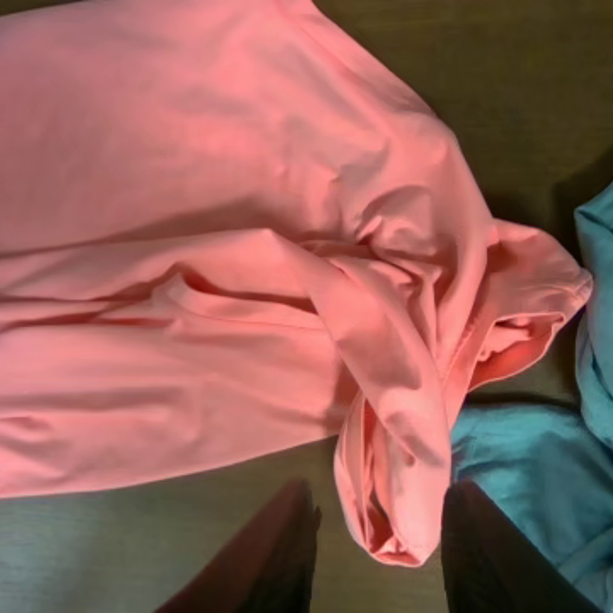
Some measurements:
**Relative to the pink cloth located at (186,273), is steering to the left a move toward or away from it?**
toward

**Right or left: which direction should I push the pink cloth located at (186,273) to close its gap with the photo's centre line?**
right

